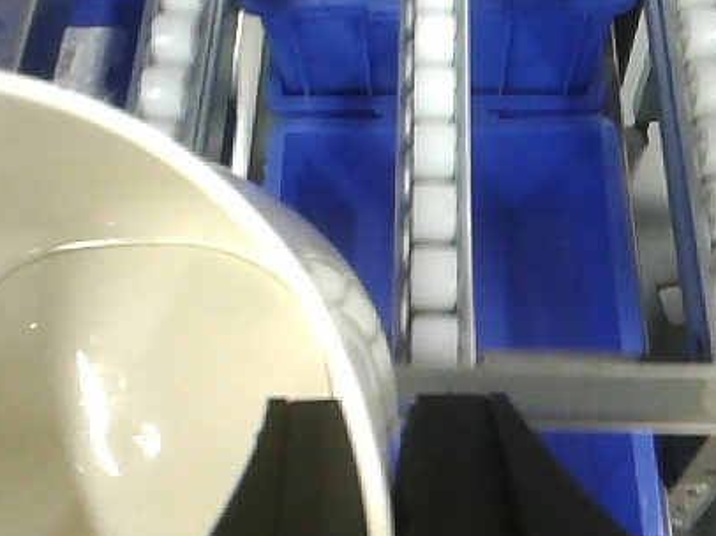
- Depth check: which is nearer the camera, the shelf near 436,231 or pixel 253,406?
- pixel 253,406
